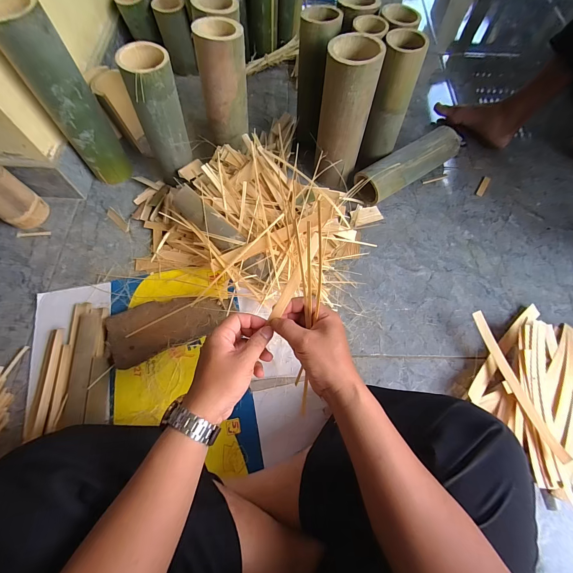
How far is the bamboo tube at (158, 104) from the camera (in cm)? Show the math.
Endpoints: (136, 41), (185, 165)
Real size ≈ 26.9 cm
Size in the image = √((185 − 136)² + (165 − 41)²) = 133 px
Focal length ≈ 290 px
Distance = focal length × real size ÷ size in the image = 290 × 26.9 ÷ 133 = 58.7 cm
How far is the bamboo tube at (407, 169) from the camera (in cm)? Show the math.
Endpoints: (357, 196), (461, 137)
Real size ≈ 29.4 cm
Size in the image = √((461 − 357)² + (196 − 137)²) = 120 px
Distance = focal length × real size ÷ size in the image = 290 × 29.4 ÷ 120 = 71.0 cm
